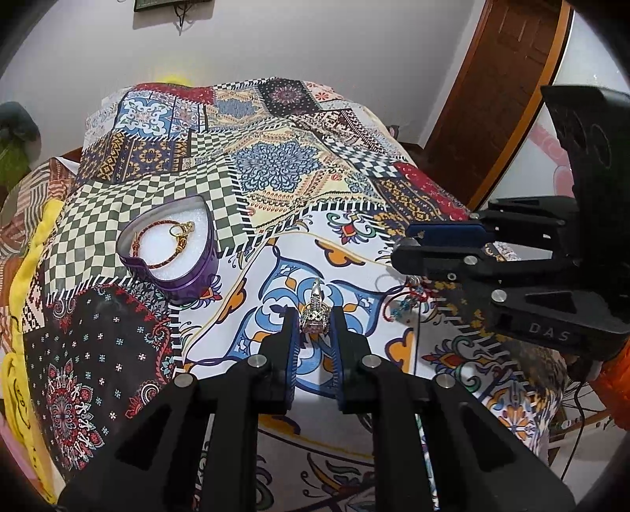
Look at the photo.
How far into the scene is the spot at (482, 111), counting from the camera in m? Answer in JSON.
Answer: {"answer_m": 1.258}
What's the distance to the spot at (403, 138) from the camera position in m? Answer in JSON.
Answer: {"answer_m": 1.885}
Has the spot at (425, 332) got more than 0.067m of space between it and the camera? Answer in JSON.
Answer: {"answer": true}
camera to the spot at (267, 95) distance pls
[m] Answer in JSON.
Answer: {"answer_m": 0.595}
The spot at (428, 67): less than 3m from camera? Answer in JSON.
Answer: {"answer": true}
I want to know how far the spot at (235, 154) is from the camera. [m] Answer in JSON.
Answer: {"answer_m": 0.308}
